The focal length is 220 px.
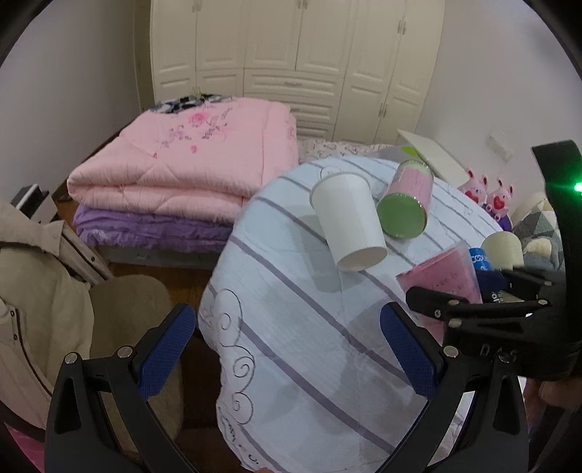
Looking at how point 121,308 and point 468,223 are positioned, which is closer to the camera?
point 468,223

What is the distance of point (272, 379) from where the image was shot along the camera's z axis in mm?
147

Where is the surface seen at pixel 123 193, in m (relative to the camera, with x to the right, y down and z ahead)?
(-0.578, -0.164, 0.633)

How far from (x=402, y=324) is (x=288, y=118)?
4.038ft

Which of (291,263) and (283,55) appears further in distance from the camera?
(283,55)

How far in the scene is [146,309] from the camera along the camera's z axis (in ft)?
1.433

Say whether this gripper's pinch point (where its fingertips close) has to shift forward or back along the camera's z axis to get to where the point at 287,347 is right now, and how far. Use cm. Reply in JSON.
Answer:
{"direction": "forward", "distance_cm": 3.6}

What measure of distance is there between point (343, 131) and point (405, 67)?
855mm

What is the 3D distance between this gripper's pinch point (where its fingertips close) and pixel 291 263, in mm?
94

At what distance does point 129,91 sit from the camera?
2.010 metres

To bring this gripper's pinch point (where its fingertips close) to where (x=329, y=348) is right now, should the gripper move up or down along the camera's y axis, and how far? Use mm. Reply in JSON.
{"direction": "down", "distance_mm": 55}

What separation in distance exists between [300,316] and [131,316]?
18.15 inches

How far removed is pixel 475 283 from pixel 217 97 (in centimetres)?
138.6

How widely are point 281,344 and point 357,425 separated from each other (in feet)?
0.309

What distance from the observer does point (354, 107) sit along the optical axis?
5.203ft

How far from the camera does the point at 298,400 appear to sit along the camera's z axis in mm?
136

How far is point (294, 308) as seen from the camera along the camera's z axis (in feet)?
0.627

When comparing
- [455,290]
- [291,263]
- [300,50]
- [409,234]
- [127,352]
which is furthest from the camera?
[300,50]

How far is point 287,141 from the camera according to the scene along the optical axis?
887mm

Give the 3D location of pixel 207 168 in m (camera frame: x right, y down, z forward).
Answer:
(-0.238, -0.216, 0.629)

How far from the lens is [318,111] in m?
1.626

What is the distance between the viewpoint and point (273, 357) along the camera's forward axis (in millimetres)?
159

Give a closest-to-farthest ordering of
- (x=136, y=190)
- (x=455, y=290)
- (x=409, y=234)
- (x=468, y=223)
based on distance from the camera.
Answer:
1. (x=455, y=290)
2. (x=409, y=234)
3. (x=468, y=223)
4. (x=136, y=190)

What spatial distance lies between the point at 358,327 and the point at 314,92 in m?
1.820

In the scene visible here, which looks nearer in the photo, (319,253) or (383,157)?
(319,253)

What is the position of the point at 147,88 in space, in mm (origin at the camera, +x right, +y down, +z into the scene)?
(-1979, -2150, 2185)

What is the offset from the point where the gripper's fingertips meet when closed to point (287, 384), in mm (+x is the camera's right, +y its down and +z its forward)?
(2, 75, 14)
